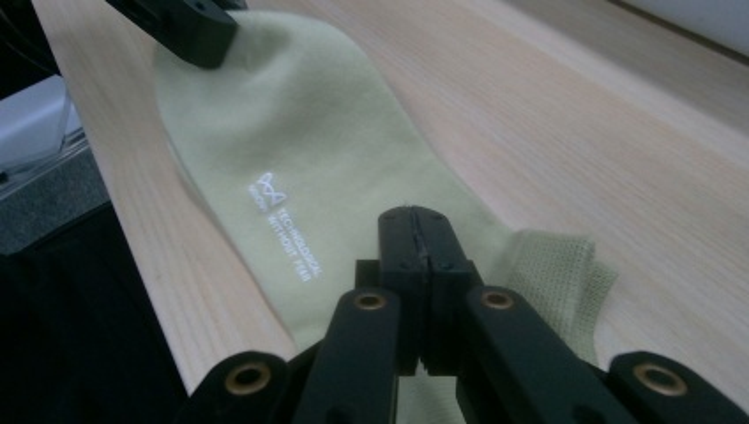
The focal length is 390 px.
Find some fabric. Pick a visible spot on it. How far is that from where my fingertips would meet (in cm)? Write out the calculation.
Where the fingertips would meet: pixel (404, 234), depth ≈ 11.2 cm
Fabric: pixel (302, 154), depth ≈ 15.4 cm
Forward = object depth − fingertip depth = 15.4 − 11.2 = 4.2 cm
Right of the fingertips ≈ -3.7 cm
Down from the fingertips ≈ -3.0 cm
Total distance = √(forward² + right² + down²) = √(4.2² + (-3.7)² + (-3.0)²) = 6.4 cm
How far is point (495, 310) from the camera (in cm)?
6.4
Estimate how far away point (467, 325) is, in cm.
6.5
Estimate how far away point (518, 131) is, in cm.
15.2
